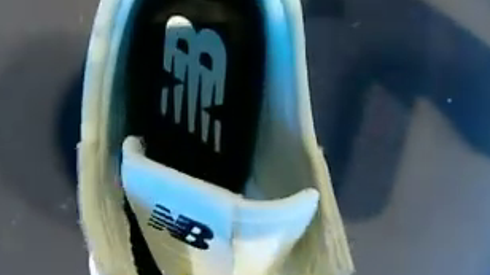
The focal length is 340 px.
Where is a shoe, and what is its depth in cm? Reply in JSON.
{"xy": [201, 169], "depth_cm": 15.4}
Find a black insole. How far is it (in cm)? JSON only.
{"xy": [194, 81], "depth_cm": 14.4}
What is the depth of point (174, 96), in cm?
14.6
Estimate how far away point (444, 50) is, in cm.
21.6
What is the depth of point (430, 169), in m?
0.23
